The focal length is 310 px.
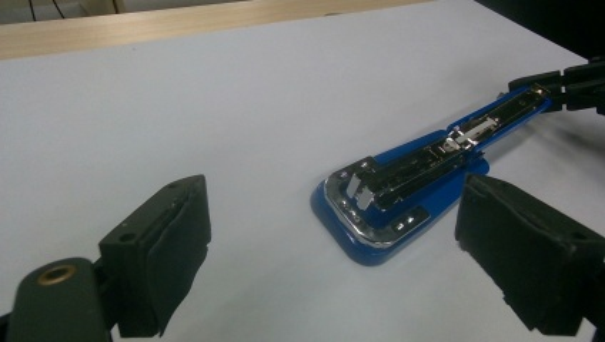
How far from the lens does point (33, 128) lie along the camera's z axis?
18.9cm

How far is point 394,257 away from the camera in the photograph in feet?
0.57

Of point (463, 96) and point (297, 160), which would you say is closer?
point (297, 160)

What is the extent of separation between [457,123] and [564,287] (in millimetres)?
173

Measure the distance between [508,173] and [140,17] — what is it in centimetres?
38.8

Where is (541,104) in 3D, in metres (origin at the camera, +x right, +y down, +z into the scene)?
(0.191, -0.053, 0.246)

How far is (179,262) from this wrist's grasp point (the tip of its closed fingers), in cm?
5.7

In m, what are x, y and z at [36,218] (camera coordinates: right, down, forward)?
(-0.134, 0.024, 0.154)

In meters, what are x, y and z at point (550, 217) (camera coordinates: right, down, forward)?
(0.056, 0.010, 0.070)

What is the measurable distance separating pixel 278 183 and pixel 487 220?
0.13 meters

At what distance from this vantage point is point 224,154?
0.665 ft

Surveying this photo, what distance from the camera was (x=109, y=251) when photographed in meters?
0.06

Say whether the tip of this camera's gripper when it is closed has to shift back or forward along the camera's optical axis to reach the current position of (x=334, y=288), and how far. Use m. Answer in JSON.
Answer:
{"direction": "forward", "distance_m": 0.044}

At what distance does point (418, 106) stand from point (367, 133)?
0.07 metres

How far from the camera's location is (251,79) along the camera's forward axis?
0.26 m

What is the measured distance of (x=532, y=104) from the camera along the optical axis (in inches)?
9.51

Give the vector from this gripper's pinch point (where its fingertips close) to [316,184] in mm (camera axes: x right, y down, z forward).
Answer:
(-1, 1, 86)

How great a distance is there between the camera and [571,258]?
0.197ft

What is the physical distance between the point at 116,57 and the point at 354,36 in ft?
0.78

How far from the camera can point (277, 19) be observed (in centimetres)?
38.6

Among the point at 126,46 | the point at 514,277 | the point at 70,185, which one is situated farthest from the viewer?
the point at 126,46

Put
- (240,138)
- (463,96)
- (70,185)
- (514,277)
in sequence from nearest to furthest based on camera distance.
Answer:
(514,277) < (70,185) < (240,138) < (463,96)

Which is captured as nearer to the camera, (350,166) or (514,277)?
(514,277)

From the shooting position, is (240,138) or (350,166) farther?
(240,138)

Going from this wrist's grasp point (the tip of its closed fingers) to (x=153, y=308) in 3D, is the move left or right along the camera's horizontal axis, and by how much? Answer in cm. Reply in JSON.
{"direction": "left", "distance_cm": 4.2}

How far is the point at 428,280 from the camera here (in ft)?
0.56

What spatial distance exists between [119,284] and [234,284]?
9.2 centimetres
